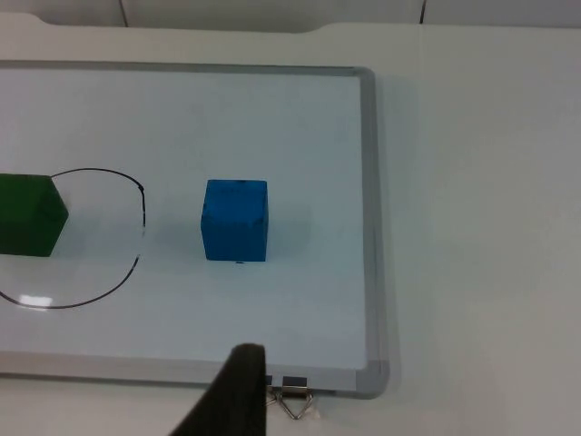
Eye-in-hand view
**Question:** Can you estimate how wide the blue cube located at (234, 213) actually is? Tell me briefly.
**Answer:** Close to 53 millimetres.

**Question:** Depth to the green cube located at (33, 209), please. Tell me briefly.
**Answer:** Roughly 450 millimetres.

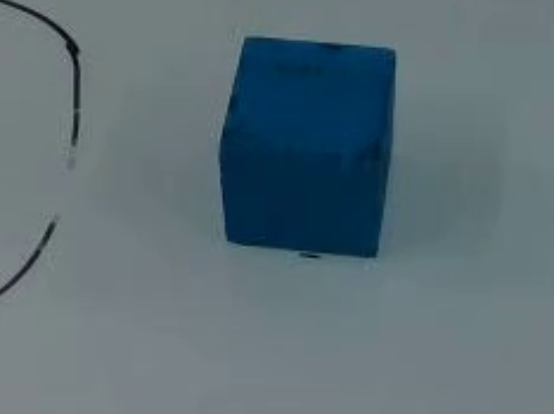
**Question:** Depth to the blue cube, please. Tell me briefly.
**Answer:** Roughly 431 millimetres.

